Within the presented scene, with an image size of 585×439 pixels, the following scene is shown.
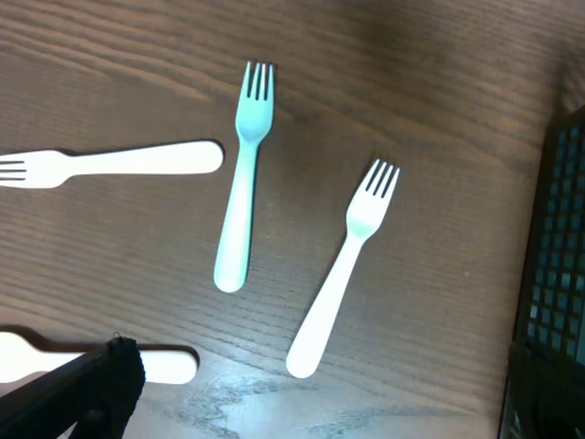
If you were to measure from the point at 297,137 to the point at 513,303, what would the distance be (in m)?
0.199

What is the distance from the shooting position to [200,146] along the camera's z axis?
285 mm

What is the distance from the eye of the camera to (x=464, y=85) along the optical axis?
28.5 cm

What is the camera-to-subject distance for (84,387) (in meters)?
0.079

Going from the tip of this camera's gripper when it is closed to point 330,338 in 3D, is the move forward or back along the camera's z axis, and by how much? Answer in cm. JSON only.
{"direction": "forward", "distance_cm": 18.6}

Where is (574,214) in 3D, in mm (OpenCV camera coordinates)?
(171, -3, 226)

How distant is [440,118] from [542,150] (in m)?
0.081

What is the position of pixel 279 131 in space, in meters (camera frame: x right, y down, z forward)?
(-0.009, -0.064, 0.288)

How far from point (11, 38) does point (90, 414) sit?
0.316m

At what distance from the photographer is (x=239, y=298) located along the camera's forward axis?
11.17 inches

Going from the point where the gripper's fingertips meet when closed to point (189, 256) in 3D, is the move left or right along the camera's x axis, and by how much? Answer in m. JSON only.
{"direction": "left", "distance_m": 0.078}

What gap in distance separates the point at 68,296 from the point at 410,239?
245 millimetres

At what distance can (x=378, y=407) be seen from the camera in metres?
0.277

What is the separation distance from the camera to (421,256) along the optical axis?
0.922ft

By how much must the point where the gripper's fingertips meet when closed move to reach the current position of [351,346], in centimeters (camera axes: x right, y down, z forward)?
(3.6, 5.7, 18.5)

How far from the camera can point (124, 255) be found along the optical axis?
28.8 centimetres

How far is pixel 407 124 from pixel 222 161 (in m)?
0.137

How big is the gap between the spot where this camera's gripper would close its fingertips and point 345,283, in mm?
189

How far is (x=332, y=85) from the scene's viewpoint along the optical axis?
11.34 inches

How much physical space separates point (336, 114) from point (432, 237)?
113mm

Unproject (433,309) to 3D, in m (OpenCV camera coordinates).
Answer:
(0.102, 0.065, 0.279)

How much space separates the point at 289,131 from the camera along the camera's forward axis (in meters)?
0.288
